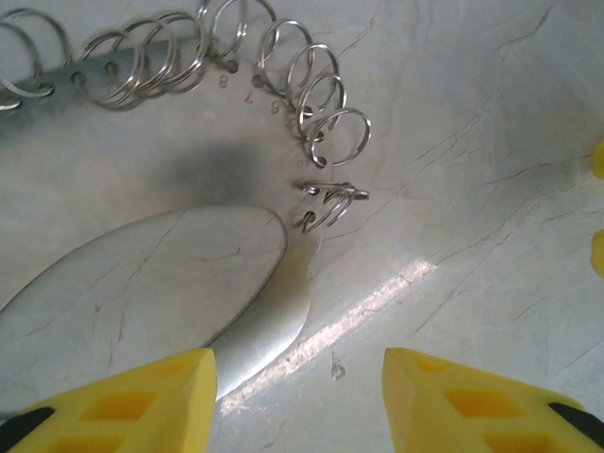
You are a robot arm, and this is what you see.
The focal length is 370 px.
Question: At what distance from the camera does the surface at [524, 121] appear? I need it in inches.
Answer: 5.9 in

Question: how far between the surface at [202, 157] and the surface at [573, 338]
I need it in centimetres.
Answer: 18.0 cm

